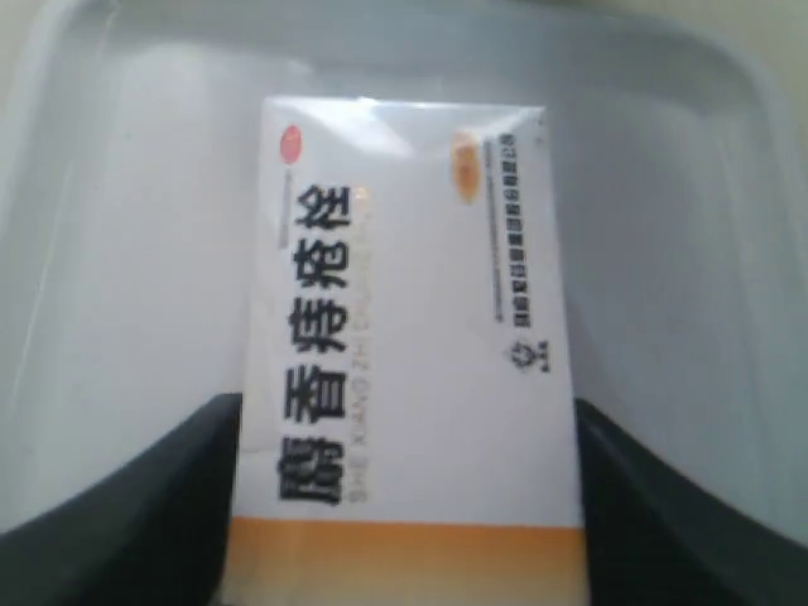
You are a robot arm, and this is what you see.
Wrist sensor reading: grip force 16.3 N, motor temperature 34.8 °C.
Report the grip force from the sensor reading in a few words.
Grip force is 16.3 N.
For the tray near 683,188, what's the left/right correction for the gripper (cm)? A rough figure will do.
right: 7 cm
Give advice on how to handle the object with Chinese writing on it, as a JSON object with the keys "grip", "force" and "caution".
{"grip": "hold it by two opposite sides", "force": "gentle", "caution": "avoid squeezing hard enough to crush or dent it"}
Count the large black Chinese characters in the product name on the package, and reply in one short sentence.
There are five large black characters in the product name.
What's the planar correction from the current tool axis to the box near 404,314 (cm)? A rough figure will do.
left: 0 cm and up: 3 cm
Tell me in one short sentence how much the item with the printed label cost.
I can't tell its price from the photo.
